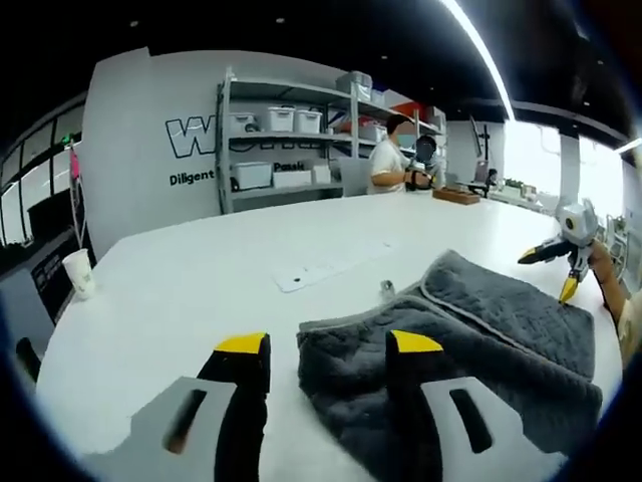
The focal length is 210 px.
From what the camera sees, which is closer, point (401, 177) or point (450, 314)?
point (450, 314)

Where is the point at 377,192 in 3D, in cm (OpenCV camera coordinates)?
(40.5, -36.7, 157.4)

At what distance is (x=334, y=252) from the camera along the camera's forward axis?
0.422m

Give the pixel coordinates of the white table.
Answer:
(181, 291)

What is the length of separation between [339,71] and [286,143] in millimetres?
1625

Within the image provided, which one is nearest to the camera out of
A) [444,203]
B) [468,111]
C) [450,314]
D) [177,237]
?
[450,314]

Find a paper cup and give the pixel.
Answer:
(80, 273)

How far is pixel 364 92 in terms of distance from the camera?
2.318 m

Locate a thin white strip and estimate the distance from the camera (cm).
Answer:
(331, 271), 34.5 cm

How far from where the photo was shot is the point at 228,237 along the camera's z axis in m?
0.519

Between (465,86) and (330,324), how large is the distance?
16.072ft

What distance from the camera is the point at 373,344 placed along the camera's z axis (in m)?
0.172

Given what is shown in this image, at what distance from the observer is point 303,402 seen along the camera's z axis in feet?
0.436

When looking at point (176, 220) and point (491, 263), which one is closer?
point (491, 263)

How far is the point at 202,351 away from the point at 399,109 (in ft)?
15.889

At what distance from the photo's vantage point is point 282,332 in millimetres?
212

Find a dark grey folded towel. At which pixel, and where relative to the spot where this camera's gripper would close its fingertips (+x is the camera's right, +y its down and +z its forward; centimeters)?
(471, 341), offset (14.3, 4.6, 2.5)

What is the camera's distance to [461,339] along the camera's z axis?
0.156 meters

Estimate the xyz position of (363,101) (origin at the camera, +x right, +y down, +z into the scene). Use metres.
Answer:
(0.503, -1.796, 2.316)

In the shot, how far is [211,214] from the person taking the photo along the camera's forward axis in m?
2.192

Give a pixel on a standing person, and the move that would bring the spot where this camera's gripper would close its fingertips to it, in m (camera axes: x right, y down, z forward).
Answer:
(386, 165), offset (0.458, -0.602, 1.331)

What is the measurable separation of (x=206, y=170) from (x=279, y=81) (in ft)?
4.068
